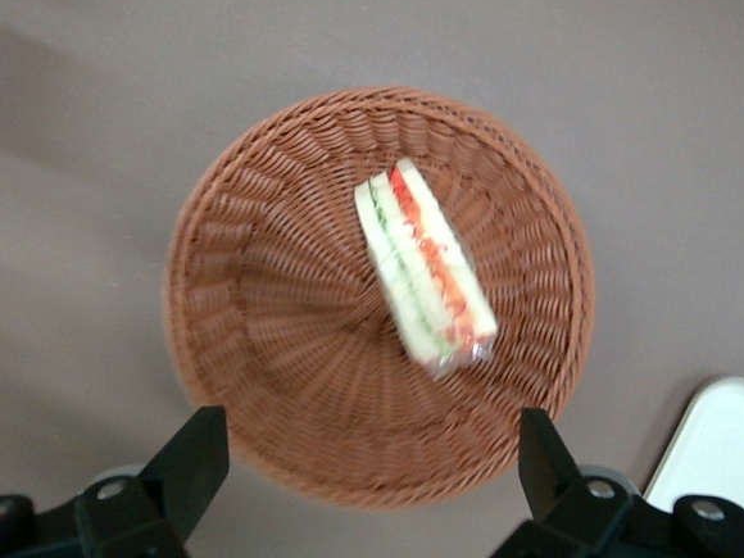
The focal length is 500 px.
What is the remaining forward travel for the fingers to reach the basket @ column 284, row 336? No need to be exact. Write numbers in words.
Twenty-one centimetres

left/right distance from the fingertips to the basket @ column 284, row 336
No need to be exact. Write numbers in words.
Nine centimetres to the left

